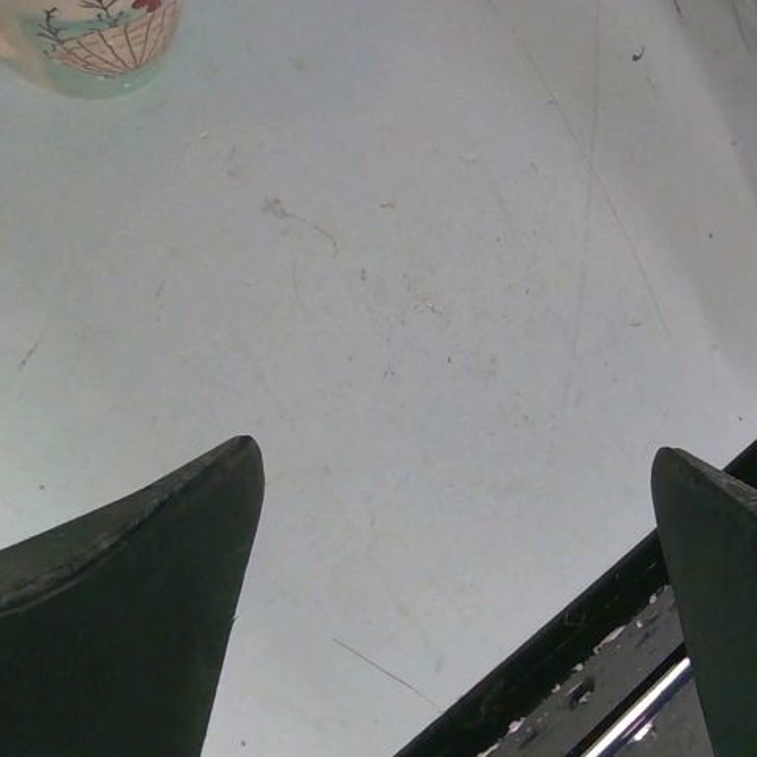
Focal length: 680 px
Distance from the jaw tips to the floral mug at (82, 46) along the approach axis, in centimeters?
15.5 centimeters.

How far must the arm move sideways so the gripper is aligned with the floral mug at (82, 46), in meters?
Left by 0.128 meters.

